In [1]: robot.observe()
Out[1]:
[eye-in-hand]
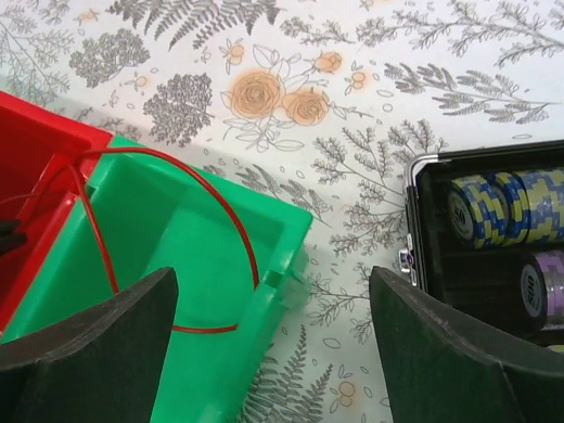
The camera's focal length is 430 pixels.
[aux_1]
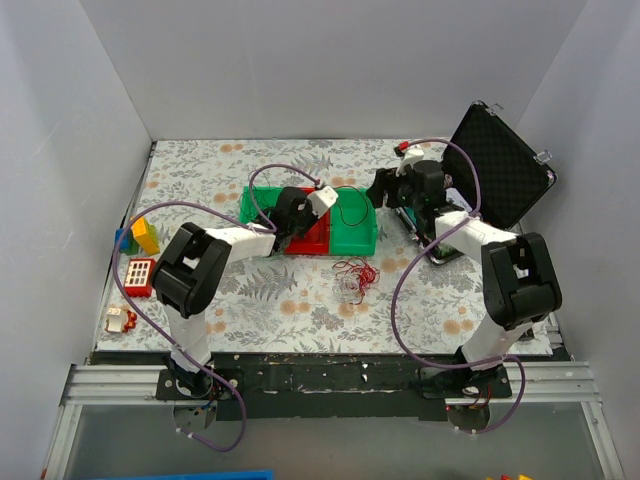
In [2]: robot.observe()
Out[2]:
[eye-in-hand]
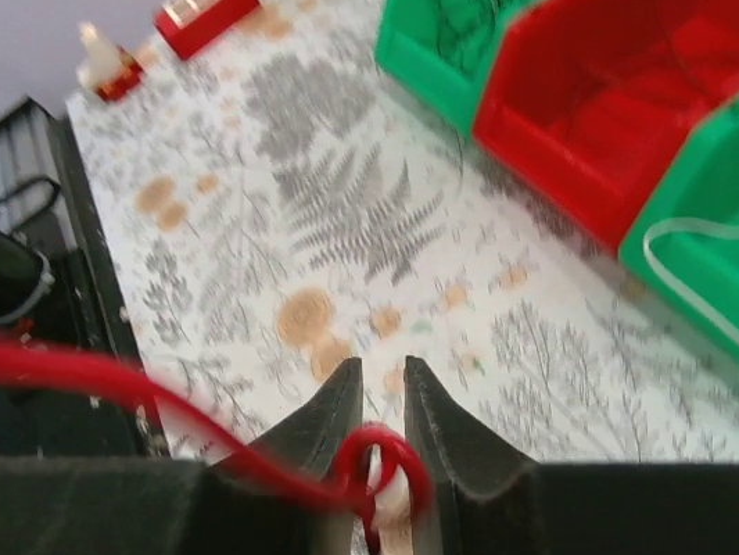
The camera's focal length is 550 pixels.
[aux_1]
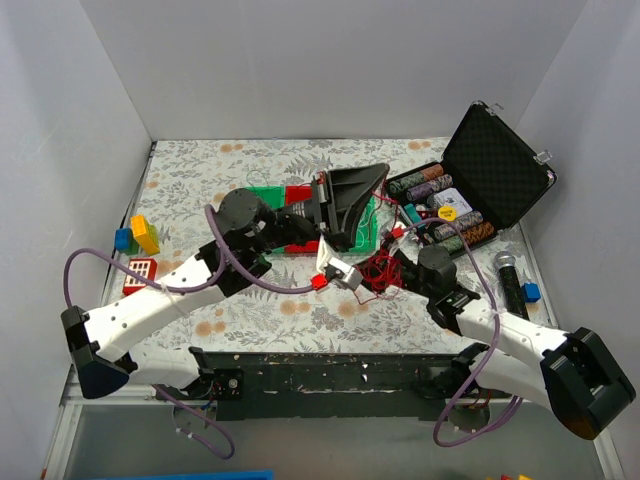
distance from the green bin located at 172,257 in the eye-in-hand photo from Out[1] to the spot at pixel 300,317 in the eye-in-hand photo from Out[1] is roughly 0.095 m
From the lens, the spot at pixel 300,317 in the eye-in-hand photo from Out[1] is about 0.260 m away.
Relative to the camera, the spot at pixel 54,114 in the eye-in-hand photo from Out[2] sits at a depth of 0.682 m.
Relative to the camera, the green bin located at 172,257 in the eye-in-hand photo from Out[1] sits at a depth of 0.286 m.
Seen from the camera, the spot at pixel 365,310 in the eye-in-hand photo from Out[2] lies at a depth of 0.330 m.
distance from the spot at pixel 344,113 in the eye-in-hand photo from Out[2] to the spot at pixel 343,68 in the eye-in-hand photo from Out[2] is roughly 0.056 m
